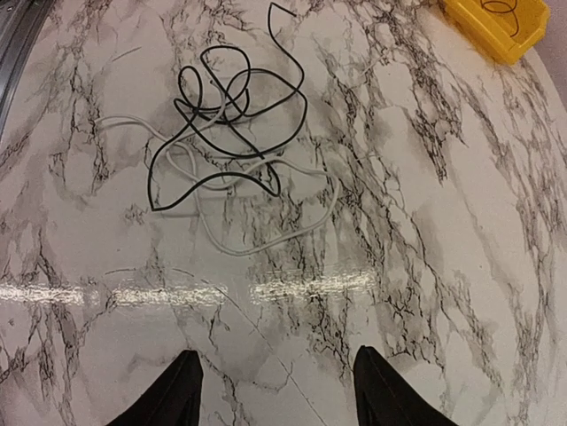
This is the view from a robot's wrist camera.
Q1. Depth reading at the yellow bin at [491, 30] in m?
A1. Depth: 0.254 meters.

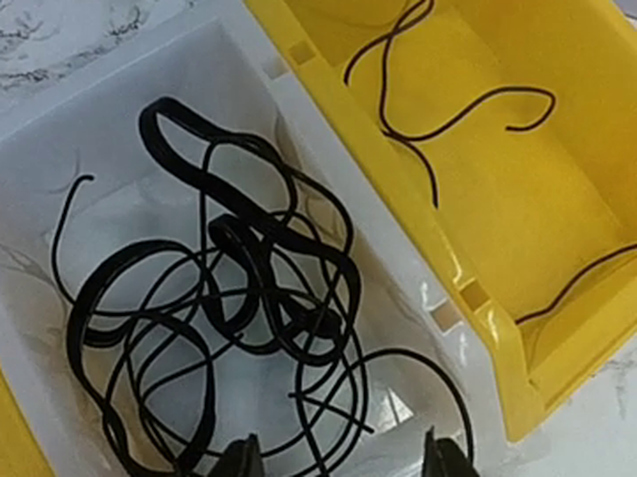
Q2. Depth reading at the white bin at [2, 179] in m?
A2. Depth: 0.175 meters.

